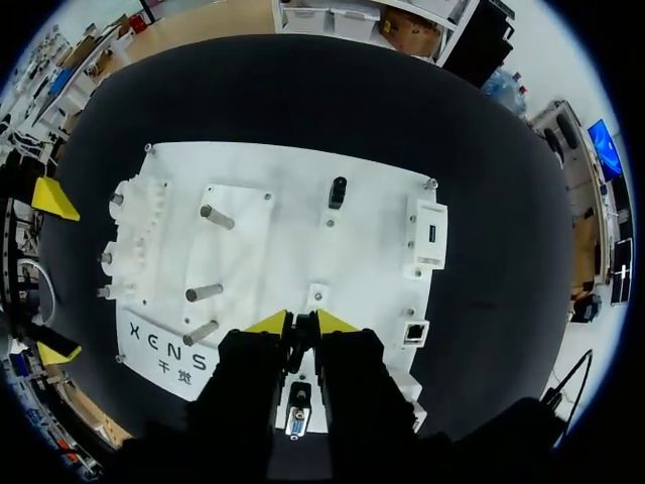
Q: How far is it from the nearby socket at pixel (415, 331) over to the board at pixel (363, 262) (inches)?
A: ~2.7 inches
Q: Quick check: how far is point (265, 239) from point (395, 75) (inches)?
A: ~9.8 inches
Q: Where along the depth axis is the board at pixel (363, 262), counting from the camera (inches)?
A: ~6.2 inches
